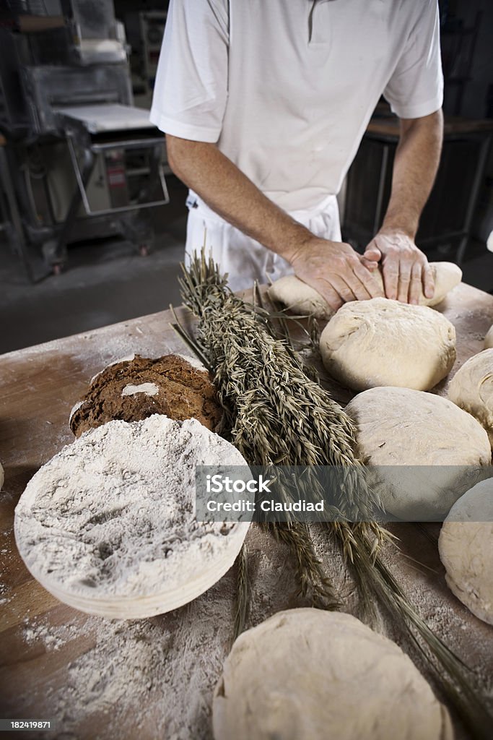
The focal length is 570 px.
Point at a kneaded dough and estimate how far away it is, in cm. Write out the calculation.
Pixel: (321, 308)
Endpoints: (273, 299), (460, 280)
Span in pixels = sqrt((460 - 273)^2 + (299 - 280)^2) = 188 px
Real span: about 33.4 cm
Depth = focal length * real span / span in pixels = 570 * 33.4 / 188 = 101.3 cm
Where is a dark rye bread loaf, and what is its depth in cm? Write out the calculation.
Pixel: (148, 393)
Endpoints: (73, 407), (214, 389)
Span in pixels = sqrt((214 - 73)^2 + (407 - 389)^2) = 142 px
Real span: about 18.3 cm
Depth = focal length * real span / span in pixels = 570 * 18.3 / 142 = 73.5 cm
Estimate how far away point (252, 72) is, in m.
1.077
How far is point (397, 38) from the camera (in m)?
1.142
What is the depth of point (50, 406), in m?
0.829
